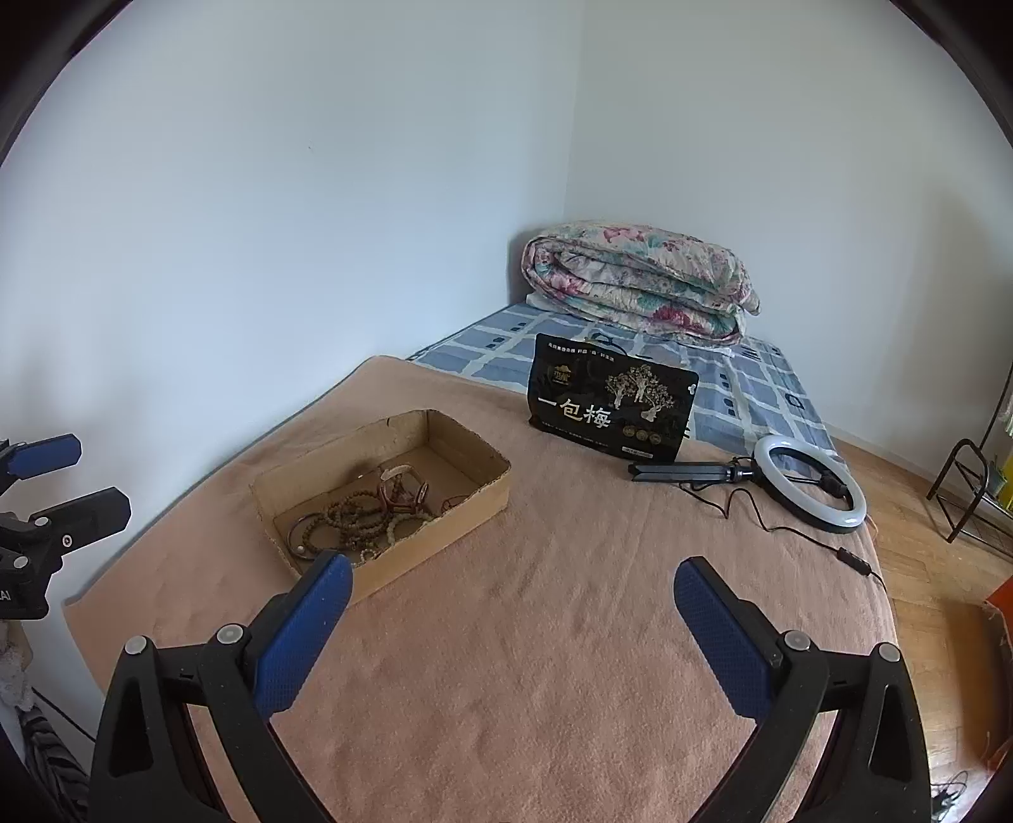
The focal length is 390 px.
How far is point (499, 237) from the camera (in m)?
1.044
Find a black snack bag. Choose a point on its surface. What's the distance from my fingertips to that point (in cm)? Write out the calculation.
Where the fingertips would meet: at (512, 547), depth ≈ 12.9 cm
Black snack bag: at (610, 401), depth ≈ 53.1 cm
Forward = object depth − fingertip depth = 53.1 − 12.9 = 40.2 cm
Right of the fingertips ≈ 13.9 cm
Down from the fingertips ≈ -9.0 cm
Total distance = √(forward² + right² + down²) = √(40.2² + 13.9² + (-9.0)²) = 43.5 cm
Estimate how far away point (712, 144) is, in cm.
103.9
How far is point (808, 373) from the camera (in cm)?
131.4
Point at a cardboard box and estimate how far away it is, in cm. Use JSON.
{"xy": [448, 455], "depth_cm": 51.4}
